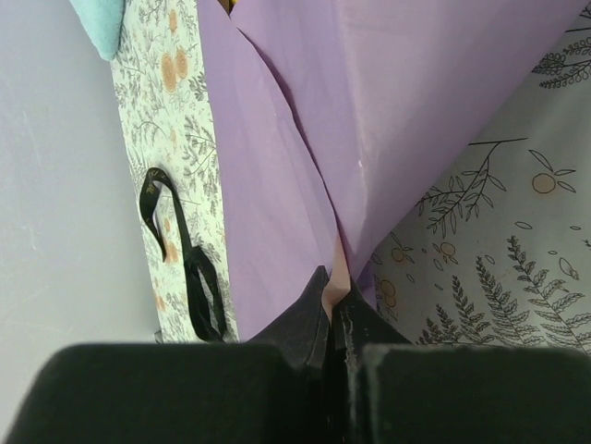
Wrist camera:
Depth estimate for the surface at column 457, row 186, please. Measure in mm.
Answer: 174
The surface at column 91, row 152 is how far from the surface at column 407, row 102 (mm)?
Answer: 666
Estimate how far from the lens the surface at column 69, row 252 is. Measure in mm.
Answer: 686
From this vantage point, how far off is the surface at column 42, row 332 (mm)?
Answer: 690
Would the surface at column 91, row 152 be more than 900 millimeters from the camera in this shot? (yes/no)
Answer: No.
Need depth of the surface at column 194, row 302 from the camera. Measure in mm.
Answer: 489
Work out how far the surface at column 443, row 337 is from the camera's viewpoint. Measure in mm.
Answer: 200
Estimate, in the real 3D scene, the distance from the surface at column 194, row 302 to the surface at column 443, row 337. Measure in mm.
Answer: 351
